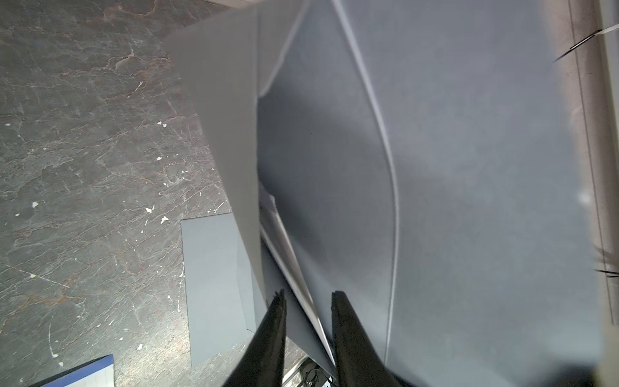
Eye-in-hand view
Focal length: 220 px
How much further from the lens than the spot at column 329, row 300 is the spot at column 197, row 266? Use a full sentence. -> The offset in depth of the spot at column 197, row 266 relative to the spot at column 329, row 300 is 20.7 cm.
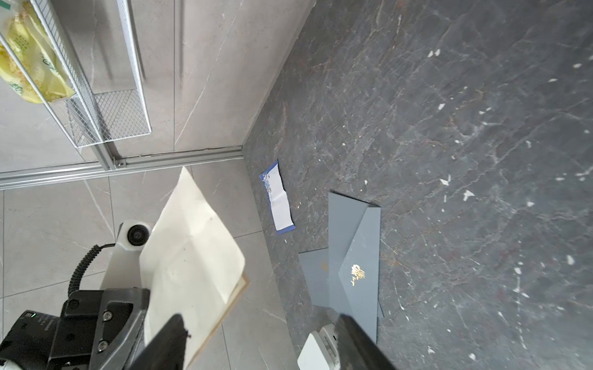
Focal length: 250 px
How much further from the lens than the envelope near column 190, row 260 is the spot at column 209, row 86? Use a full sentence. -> The offset in depth of the spot at column 209, row 86 relative to the envelope near column 190, row 260 is 40.3 cm.
